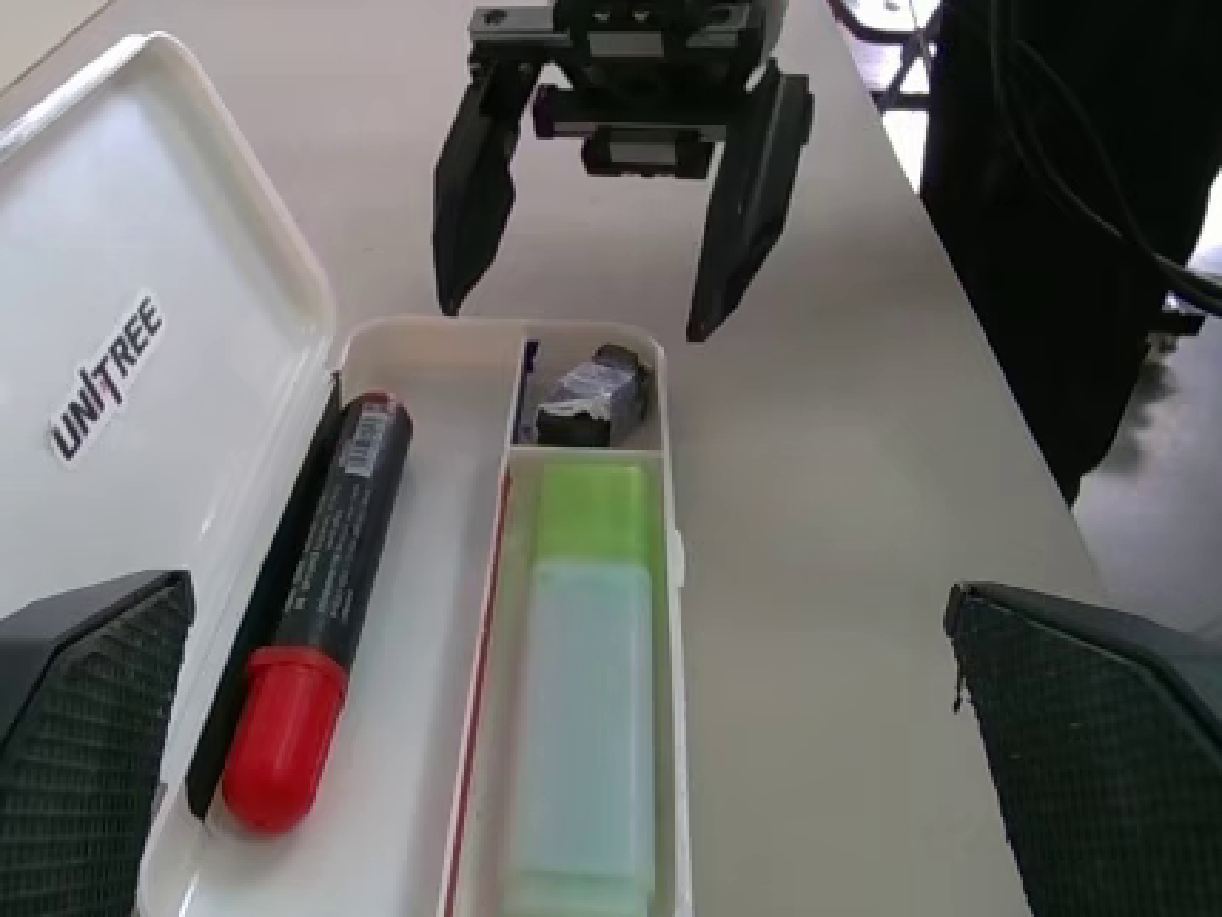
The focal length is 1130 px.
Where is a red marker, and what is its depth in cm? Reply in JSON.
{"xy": [300, 670], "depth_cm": 20.9}
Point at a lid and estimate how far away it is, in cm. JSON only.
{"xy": [52, 385], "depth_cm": 19.2}
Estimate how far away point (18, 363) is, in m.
0.187
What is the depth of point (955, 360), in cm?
30.9
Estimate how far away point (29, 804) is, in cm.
6.8
